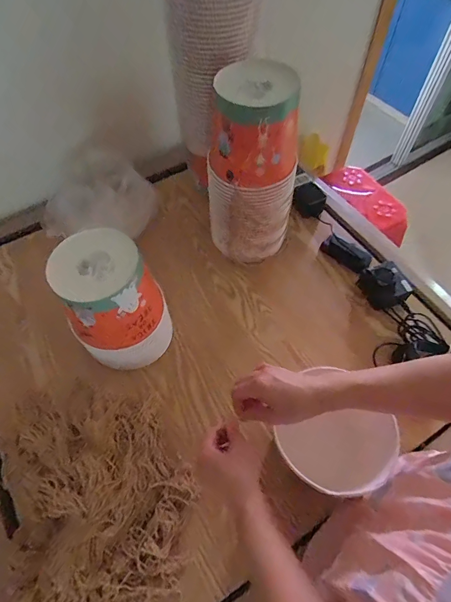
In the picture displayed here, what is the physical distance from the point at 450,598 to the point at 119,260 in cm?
49.0

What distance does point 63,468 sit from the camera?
20.70 inches

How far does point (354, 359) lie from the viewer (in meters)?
0.661

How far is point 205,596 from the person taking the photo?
0.489 m

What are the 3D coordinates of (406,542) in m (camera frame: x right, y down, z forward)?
(0.154, 0.204, 0.304)

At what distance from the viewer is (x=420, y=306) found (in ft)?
2.315

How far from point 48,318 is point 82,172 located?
0.382 metres

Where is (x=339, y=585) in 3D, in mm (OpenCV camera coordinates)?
(109, 270, 342)

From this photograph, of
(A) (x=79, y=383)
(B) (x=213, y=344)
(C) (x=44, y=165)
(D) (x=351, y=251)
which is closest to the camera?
(A) (x=79, y=383)

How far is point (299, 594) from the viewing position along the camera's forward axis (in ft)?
1.157

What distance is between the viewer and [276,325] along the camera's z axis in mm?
705

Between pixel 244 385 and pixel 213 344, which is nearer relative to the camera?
pixel 244 385

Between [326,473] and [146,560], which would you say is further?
[326,473]

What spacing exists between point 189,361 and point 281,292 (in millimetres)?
240

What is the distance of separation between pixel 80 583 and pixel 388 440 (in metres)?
0.481

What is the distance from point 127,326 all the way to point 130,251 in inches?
4.62

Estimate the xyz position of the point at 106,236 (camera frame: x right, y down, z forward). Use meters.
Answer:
(-0.177, -0.096, 0.535)

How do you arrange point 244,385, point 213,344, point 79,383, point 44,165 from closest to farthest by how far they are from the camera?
point 244,385 → point 79,383 → point 213,344 → point 44,165

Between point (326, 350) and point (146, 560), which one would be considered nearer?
point (146, 560)

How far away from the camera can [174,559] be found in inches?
19.48

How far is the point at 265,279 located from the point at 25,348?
488mm

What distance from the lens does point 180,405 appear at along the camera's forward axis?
62.4 cm

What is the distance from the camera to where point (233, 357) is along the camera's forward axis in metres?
0.675
